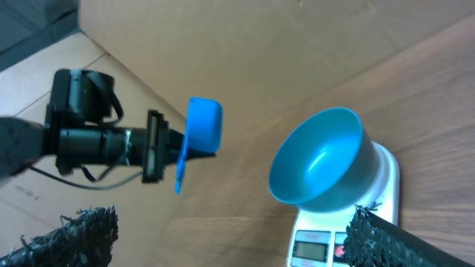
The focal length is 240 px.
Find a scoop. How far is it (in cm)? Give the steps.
Position in the image: (202, 128)
Opposite edges: (182, 144), (217, 151)
Size in the image = sqrt((217 - 182)**2 + (151 - 144)**2) = 36 px
Actual size ~ 5.2 cm
Depth = focal length * actual size / size in the image = 240 * 5.2 / 36 = 34.7 cm
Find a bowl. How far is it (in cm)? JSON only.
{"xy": [319, 159], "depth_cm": 41.9}
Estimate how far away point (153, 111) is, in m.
0.326
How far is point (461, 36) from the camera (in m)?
0.402
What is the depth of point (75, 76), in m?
0.301
